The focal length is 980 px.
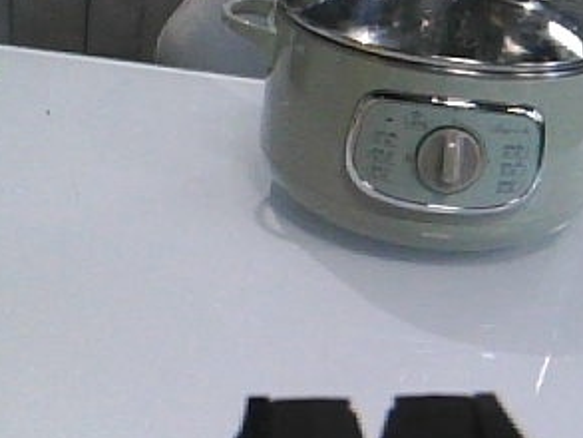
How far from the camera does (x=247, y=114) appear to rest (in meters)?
0.831

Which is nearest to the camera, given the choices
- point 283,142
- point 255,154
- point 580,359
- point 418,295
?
point 580,359

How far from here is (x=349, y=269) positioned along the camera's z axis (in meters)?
0.628

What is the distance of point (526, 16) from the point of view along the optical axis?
0.654 metres

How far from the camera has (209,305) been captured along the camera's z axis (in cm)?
58.2

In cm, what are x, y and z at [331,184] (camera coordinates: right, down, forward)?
(2.5, -2.2, 62.1)

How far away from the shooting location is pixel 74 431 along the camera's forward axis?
0.482 meters

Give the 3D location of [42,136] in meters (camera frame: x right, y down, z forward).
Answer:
(-0.189, -0.063, 0.763)

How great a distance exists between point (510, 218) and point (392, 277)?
83 millimetres

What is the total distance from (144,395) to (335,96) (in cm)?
21.3

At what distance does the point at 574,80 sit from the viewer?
0.586 metres

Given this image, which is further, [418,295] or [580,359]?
[418,295]

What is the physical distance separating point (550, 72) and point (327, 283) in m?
0.187

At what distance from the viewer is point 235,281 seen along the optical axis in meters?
0.605

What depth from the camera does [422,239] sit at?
2.017 feet

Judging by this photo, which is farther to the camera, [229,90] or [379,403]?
[229,90]

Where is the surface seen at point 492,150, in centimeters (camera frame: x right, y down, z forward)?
(12.0, -4.1, 57.8)

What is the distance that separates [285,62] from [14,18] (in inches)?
42.02

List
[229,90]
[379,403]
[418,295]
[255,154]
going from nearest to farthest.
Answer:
[379,403]
[418,295]
[255,154]
[229,90]

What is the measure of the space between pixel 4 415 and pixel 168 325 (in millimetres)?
106

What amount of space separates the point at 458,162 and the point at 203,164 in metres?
0.235

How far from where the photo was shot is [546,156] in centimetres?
59.8

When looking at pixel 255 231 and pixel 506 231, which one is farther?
pixel 255 231
